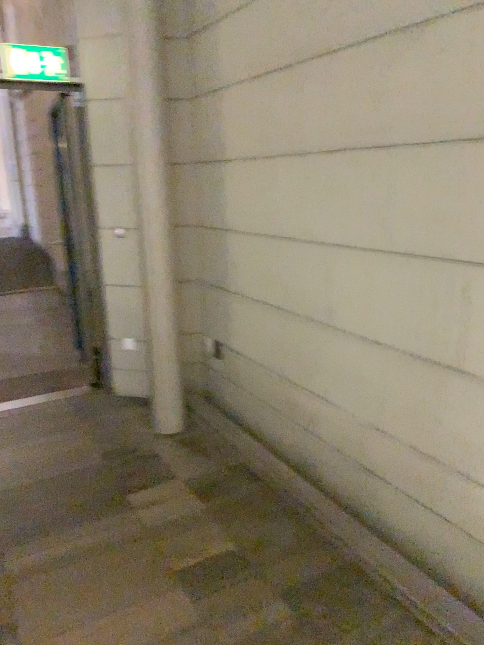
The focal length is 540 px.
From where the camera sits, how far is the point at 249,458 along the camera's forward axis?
115 inches

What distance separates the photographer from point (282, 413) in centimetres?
304

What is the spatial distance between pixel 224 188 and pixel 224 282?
22.7 inches

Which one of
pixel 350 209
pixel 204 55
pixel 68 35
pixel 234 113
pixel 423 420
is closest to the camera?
pixel 423 420

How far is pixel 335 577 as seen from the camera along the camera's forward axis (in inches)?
83.6

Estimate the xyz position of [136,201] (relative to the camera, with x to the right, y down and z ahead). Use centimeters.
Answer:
(-63, -68, 320)

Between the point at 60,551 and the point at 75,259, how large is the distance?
2.22m

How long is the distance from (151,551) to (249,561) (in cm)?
42

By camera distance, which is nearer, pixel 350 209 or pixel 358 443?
pixel 350 209

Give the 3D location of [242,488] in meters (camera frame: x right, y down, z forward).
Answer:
(0.01, 0.88, 2.72)

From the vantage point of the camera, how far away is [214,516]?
251 centimetres

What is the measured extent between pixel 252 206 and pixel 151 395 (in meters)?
1.31

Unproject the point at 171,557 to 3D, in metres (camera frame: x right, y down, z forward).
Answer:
(-0.29, 1.01, 2.25)

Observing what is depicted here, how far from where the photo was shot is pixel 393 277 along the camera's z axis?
84.4 inches

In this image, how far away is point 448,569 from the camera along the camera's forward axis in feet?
6.88

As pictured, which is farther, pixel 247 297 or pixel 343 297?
pixel 247 297

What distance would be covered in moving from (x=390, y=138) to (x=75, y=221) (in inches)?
99.5

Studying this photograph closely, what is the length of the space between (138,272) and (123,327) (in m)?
0.65

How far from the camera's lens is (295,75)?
2.48m

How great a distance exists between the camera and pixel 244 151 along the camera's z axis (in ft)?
9.68

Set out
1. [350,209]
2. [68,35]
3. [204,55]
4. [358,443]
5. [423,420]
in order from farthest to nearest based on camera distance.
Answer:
[68,35] > [204,55] > [358,443] > [350,209] > [423,420]

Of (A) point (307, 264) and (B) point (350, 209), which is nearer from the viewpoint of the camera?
(B) point (350, 209)

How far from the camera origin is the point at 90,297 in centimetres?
389
